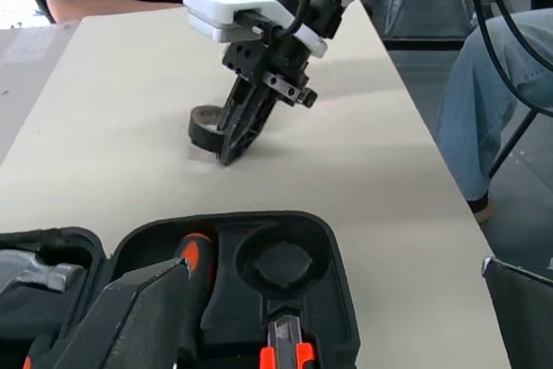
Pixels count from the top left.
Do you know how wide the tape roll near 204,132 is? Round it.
about 2cm

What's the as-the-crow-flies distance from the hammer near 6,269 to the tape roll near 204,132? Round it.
about 17cm

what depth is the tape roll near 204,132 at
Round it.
about 35cm

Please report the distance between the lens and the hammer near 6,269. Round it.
about 28cm

